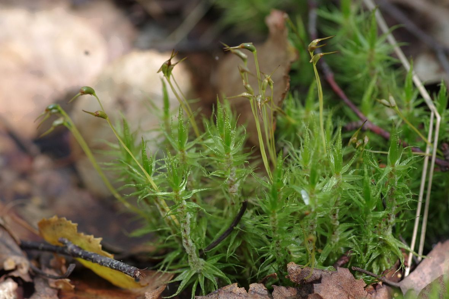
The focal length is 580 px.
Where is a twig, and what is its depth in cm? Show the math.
Location: (83, 255)
Opposite edges: (22, 240), (139, 271)
Apparent span = √((139 − 22)² + (271 − 240)²) = 121 px
True span ≈ 2.1 cm
Depth = focal length × true span ÷ apparent span = 580 × 2.1 ÷ 121 = 10.1 cm
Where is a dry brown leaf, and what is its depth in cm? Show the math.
Location: (125, 100)
Opposite edges: (78, 170), (161, 53)
Apparent span = √((161 − 78)² + (170 − 53)²) = 143 px
True span ≈ 3.4 cm
Depth = focal length × true span ÷ apparent span = 580 × 3.4 ÷ 143 = 13.8 cm
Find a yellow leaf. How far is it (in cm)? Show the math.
Location: (85, 244)
Opposite edges: (42, 219), (137, 288)
Apparent span = √((137 − 42)² + (288 − 219)²) = 117 px
True span ≈ 2.1 cm
Depth = focal length × true span ÷ apparent span = 580 × 2.1 ÷ 117 = 10.4 cm
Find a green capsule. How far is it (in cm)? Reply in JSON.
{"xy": [315, 44], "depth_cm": 8.7}
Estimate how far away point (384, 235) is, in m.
0.095
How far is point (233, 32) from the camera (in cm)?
16.7
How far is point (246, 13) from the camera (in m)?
0.157
